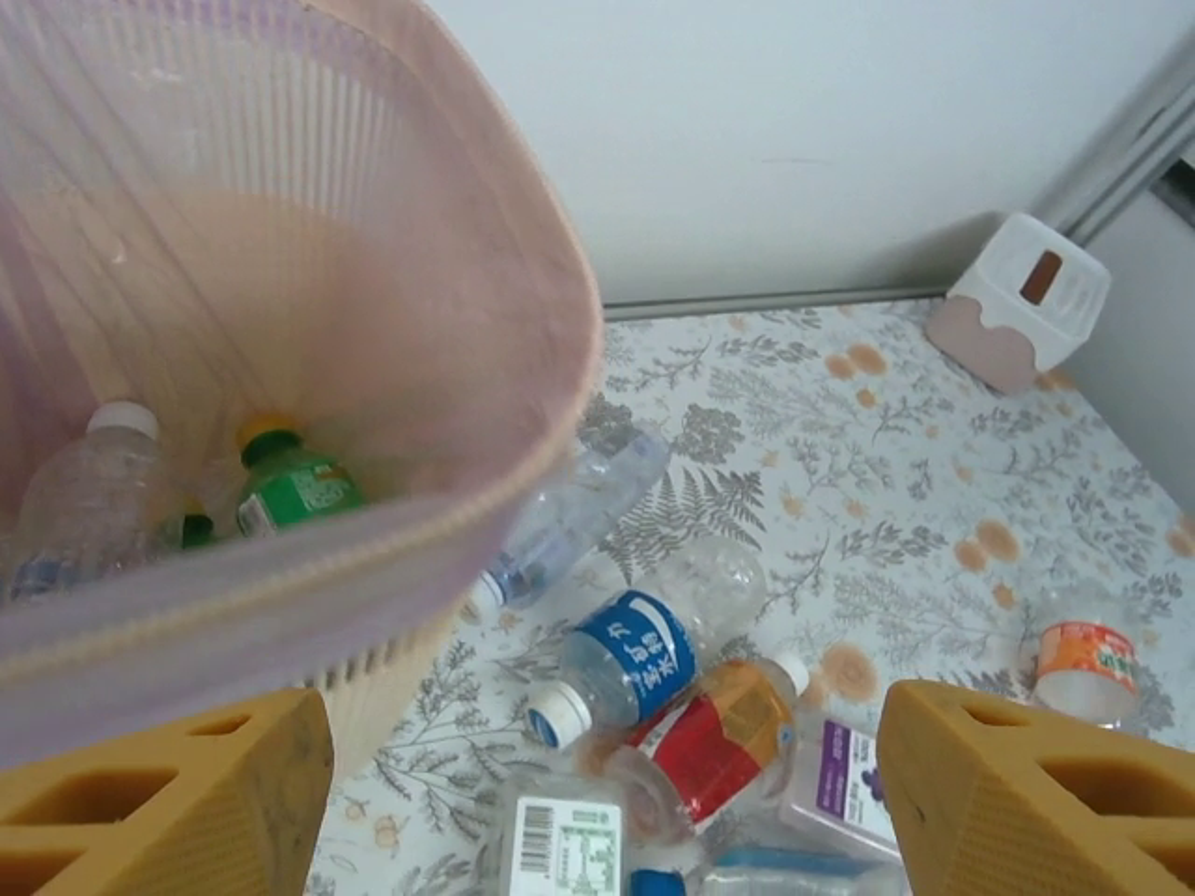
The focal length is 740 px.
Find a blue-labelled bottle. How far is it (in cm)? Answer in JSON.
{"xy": [637, 652], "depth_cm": 39.1}
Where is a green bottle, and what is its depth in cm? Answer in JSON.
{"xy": [295, 484], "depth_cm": 35.8}
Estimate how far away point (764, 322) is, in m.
0.692
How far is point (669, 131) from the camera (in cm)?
55.8
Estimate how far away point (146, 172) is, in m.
0.296
